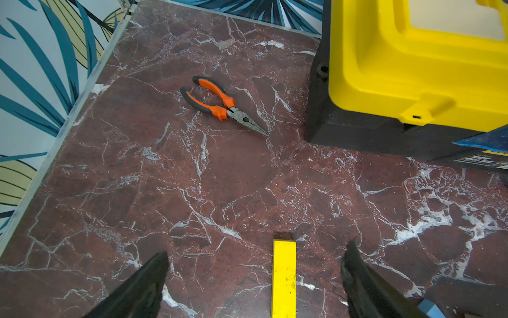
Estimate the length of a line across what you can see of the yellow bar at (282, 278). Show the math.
Actual size: about 3.0 cm
Edges: (272, 278), (295, 279)
Size in the image = sqrt((295 - 272)^2 + (279 - 278)^2) = 23 px
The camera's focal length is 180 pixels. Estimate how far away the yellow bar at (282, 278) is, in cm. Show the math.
Depth = focal length * actual size / size in the image = 180 * 3.0 / 23 = 23.5 cm
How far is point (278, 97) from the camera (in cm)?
31.5
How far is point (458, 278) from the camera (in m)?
0.249
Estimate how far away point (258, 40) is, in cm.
34.7
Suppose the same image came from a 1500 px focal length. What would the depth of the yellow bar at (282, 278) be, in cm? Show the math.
Depth = focal length * actual size / size in the image = 1500 * 3.0 / 23 = 195.7 cm
